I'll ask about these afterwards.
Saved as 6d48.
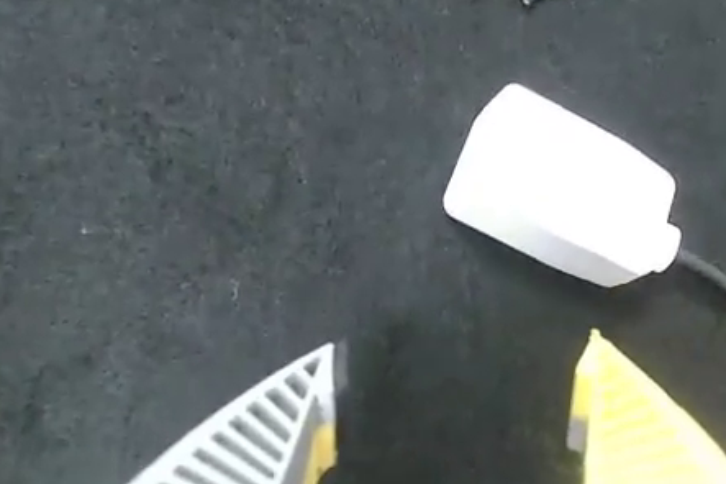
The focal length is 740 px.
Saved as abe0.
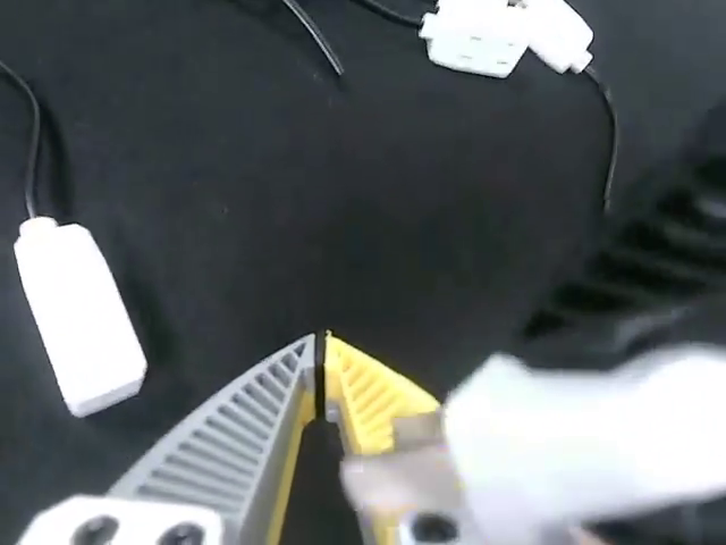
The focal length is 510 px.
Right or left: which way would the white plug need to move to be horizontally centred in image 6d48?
left

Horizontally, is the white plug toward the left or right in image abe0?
left

